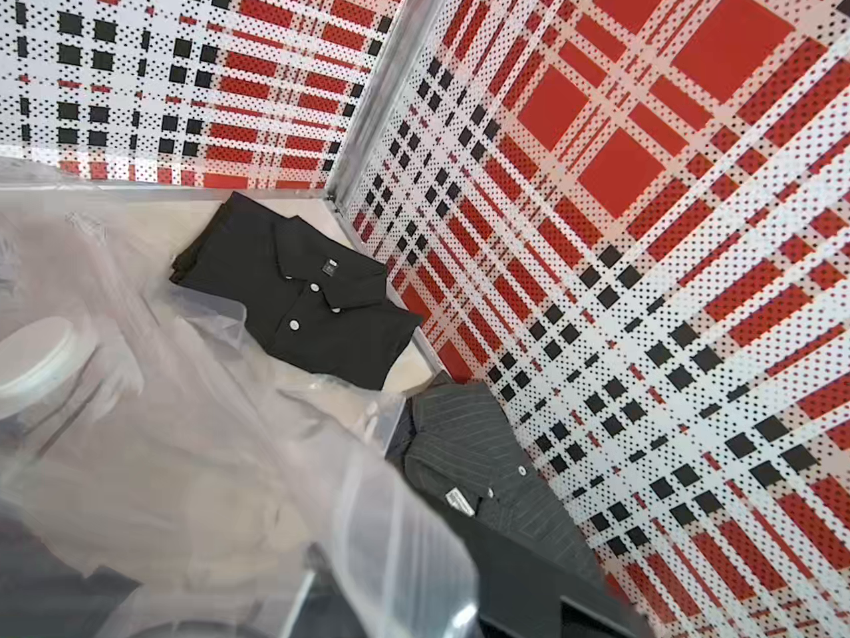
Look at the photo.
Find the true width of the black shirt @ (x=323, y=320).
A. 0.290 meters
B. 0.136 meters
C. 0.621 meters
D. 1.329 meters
A. 0.290 meters
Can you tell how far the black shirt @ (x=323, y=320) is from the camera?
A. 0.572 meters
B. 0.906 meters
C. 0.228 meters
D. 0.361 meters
A. 0.572 meters
